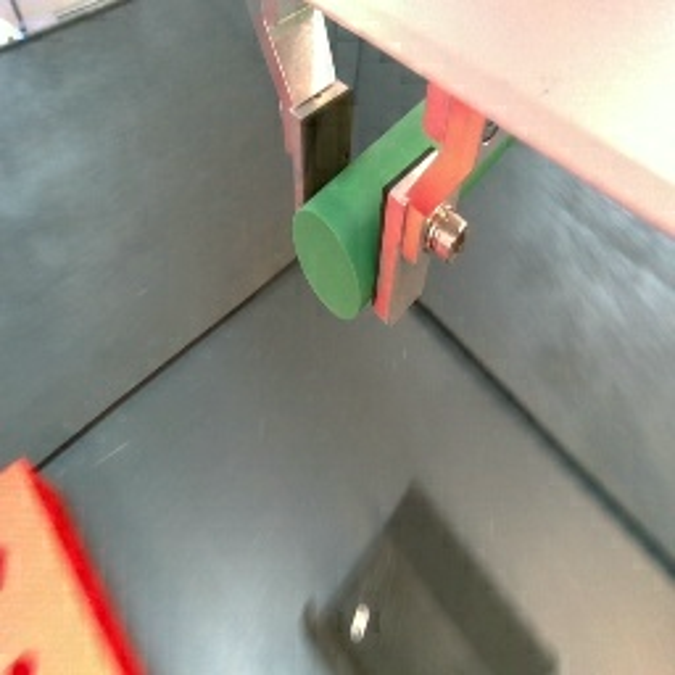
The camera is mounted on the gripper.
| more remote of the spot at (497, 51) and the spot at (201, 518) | the spot at (201, 518) |
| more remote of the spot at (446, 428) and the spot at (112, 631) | the spot at (446, 428) |
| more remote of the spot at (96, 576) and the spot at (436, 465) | the spot at (436, 465) |
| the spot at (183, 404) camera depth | 358 mm |
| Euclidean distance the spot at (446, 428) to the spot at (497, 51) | 305 mm |
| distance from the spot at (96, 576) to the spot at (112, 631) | 46 mm |
